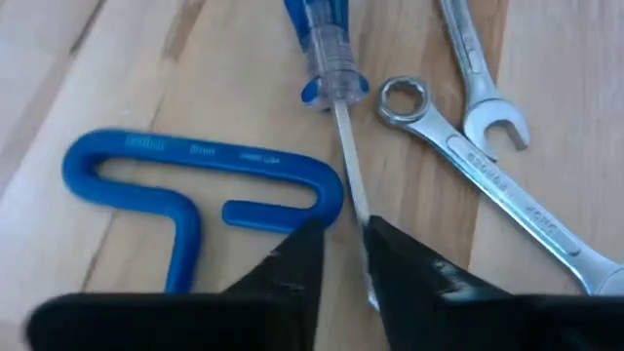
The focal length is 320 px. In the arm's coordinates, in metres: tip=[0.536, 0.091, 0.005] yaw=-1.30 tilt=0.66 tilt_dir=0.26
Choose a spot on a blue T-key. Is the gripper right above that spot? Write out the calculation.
Blue T-key: at (202, 150)
Where the gripper would land: (345, 232)
Error right in the picture ≈ -0.051 m
Error up in the picture ≈ 0.028 m
Picture right, in the arm's axes = (cos(yaw), sin(yaw)) = (cos(-1.30), sin(-1.30)) = (0.267, -0.964)
Picture up, in the arm's axes = (-sin(yaw), cos(yaw)) = (0.964, 0.267)
Move = error right * picture right + error up * picture up = -0.051 * (0.267, -0.964) + 0.028 * (0.964, 0.267) = (0.013, 0.057) m
Goal = tip + move = (0.536, 0.091) + (0.013, 0.057) = (0.549, 0.148) m
Length of the move = sqrt(0.013^2 + 0.057^2) = 0.058 m
Lined up (within 0.02 m)? 0.058 >= 0.02, so no
